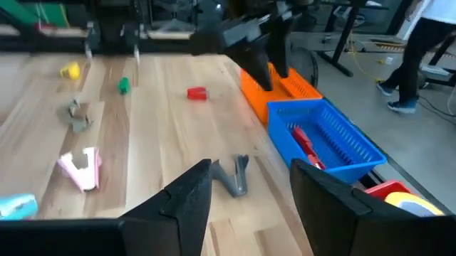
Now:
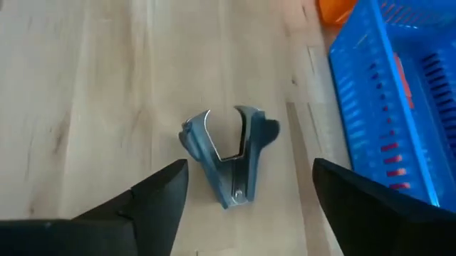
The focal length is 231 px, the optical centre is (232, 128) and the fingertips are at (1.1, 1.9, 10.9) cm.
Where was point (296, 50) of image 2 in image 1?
[252, 135]
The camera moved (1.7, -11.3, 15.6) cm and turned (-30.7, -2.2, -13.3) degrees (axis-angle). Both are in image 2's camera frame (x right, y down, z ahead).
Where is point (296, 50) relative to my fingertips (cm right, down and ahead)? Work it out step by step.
Match in image 1: (252, 135)
Lens distortion: small
Without the rotation = (252, 135) rotated by (30.7, 2.2, 13.3) degrees = (278, 8)
Disparity in y = 8 - 50 = -42 px
Pixels from centre = 8 - 128 = -120 px
Depth = (focal length × move down - pixels from centre × move ahead) / disparity = (231 × (-11.3) - (-120) × 15.6) / (-42) = (-2610.3 - (-1872)) / (-42) = -738.3 / (-42) = 17.6 cm
Right of the camera = (x - centre x) × depth / focal length = (296 - 232) × 17.6 / 231 = 4.9 cm
Down from the camera = (y - centre y) × depth / focal length = (50 - 128) × 17.6 / 231 = -5.9 cm
Offset = (right, down, depth) - fingertips = (4.9, -5.9, 17.6) - (1.1, 1.9, 10.9) = (3.8, -7.8, 6.7) cm
Would the fingertips close on that exact spot? no
